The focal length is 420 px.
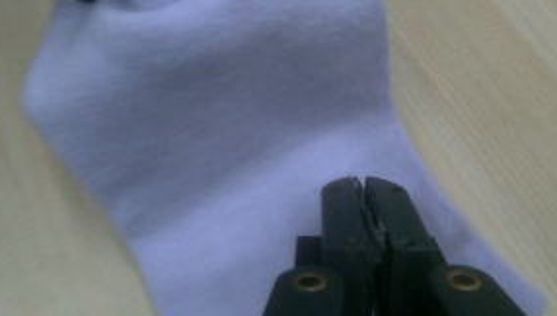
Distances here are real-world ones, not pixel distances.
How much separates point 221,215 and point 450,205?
0.068 m

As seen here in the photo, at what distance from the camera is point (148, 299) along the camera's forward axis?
11.9cm

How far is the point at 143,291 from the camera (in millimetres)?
120

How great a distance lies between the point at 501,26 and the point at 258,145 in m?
0.105

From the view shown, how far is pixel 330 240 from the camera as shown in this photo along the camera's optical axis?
72 mm

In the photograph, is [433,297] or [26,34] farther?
[26,34]

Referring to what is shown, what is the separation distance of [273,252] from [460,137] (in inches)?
2.91

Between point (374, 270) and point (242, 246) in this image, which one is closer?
point (374, 270)

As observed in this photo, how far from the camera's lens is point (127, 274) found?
0.122 meters

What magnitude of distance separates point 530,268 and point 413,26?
91 millimetres

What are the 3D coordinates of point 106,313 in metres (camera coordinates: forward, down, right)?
(0.118, 0.042, -0.047)

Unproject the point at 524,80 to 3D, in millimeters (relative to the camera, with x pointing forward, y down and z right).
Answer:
(140, -27, 85)

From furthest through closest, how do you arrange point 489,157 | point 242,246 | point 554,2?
point 554,2 → point 489,157 → point 242,246

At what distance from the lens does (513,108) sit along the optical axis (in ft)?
0.446

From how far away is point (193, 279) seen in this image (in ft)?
0.382

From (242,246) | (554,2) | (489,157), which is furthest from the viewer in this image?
(554,2)

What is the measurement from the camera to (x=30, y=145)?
141 millimetres

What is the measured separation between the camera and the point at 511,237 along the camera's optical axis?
0.388 ft

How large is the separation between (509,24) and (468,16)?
15 mm

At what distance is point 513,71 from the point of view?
0.465ft

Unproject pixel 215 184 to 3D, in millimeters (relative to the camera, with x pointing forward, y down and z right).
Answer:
(112, 7, -16)

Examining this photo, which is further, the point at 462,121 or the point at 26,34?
the point at 26,34
